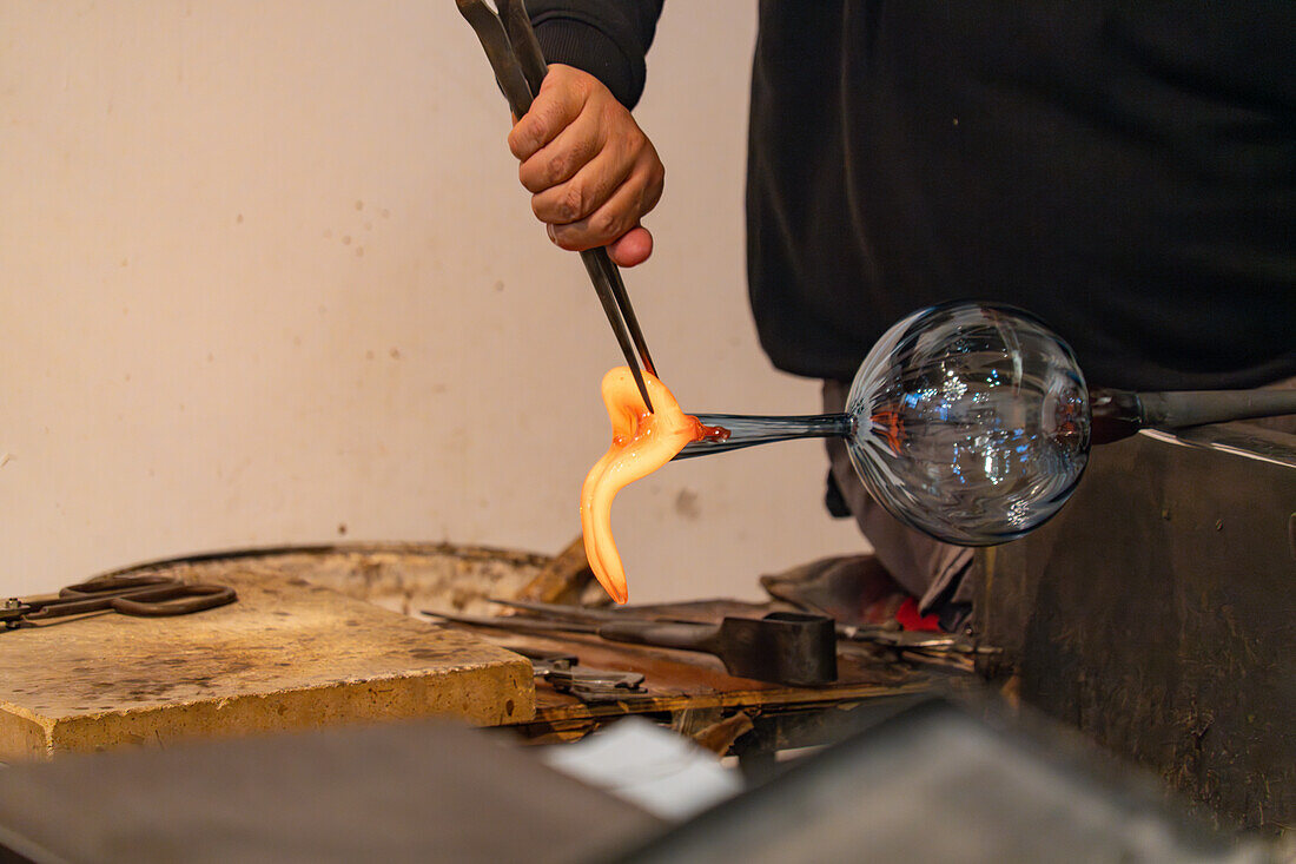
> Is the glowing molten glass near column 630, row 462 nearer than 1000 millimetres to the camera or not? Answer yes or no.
yes
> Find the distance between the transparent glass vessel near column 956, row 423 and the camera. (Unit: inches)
roughly 32.6 inches
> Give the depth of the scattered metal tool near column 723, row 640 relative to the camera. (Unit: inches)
roughly 40.5 inches
